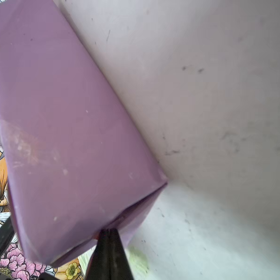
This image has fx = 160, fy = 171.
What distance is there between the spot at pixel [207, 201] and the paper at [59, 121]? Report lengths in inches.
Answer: ~3.5 inches
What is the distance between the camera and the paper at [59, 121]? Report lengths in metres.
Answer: It's 0.084 metres away.
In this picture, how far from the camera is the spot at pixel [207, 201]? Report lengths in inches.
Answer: Maybe 3.4 inches.
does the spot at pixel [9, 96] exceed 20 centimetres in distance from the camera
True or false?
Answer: false
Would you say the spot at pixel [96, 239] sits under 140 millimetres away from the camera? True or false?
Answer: true
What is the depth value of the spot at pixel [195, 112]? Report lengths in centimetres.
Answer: It's about 7.8 centimetres away.
